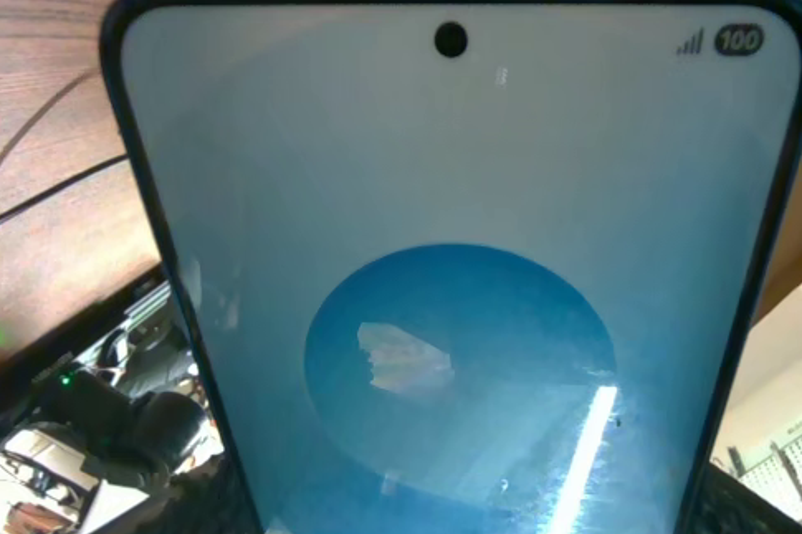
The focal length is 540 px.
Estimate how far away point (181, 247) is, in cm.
6.7
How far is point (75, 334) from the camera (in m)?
0.513
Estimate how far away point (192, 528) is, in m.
0.072
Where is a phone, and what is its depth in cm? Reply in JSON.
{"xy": [465, 187], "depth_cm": 6.3}
